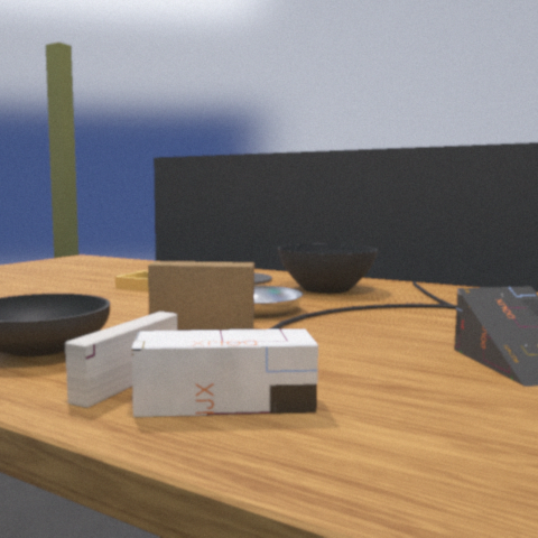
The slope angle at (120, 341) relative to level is 89 deg.
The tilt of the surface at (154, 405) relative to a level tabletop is 90 deg.
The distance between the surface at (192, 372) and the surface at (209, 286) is 19.3 cm.
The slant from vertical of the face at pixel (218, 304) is 0 deg.
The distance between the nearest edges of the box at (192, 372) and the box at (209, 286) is 15.0 cm.
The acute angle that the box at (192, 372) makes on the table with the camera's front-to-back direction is 82 deg.
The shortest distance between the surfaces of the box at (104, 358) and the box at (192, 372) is 1.2 cm.
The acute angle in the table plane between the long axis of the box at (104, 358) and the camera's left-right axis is 66 deg.
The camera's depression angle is 8 deg.
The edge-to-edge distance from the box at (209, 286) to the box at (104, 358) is 9.4 cm.
